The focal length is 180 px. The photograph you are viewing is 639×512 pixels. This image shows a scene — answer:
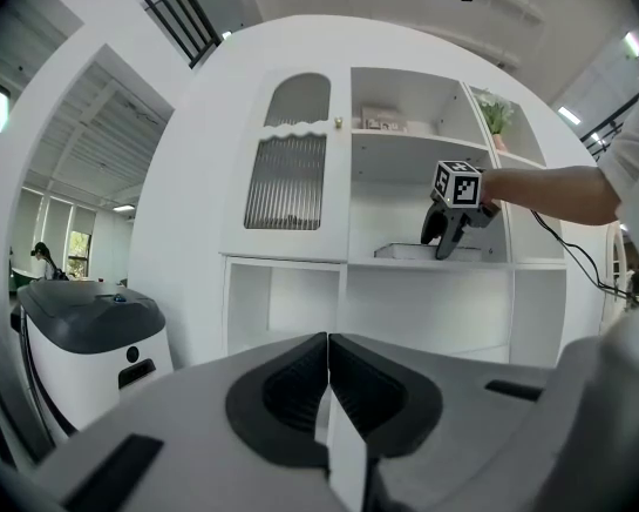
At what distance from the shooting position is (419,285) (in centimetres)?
55.2

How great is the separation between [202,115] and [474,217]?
1.397 meters

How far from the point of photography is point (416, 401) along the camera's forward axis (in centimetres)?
4.3

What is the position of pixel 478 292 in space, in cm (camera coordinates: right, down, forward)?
(58.2, 14.1, 51.0)

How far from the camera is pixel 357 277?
1.928ft

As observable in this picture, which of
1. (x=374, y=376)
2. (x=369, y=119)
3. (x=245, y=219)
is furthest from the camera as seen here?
(x=369, y=119)

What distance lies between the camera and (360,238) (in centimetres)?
58.8

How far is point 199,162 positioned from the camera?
2.425ft

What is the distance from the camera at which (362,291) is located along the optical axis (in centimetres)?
58.0

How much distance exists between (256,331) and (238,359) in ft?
1.683

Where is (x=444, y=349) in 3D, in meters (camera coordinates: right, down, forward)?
(0.446, 0.340, 0.514)

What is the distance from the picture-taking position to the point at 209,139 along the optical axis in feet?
2.453

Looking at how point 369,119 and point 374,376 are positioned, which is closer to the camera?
point 374,376

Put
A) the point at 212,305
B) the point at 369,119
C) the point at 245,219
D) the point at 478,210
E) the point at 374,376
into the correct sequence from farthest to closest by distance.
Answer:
the point at 212,305 > the point at 369,119 > the point at 245,219 > the point at 478,210 > the point at 374,376

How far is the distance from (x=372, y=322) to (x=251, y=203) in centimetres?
51.4

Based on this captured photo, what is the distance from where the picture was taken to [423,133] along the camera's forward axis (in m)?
0.578

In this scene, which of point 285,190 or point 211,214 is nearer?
point 285,190

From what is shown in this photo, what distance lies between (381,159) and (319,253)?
1.146 ft

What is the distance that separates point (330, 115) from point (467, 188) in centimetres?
35.6

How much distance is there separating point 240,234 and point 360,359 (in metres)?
0.373

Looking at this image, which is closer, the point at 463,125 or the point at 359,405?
the point at 359,405

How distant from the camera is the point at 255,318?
0.509 meters

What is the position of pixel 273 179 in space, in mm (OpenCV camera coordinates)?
(-107, -179, 385)
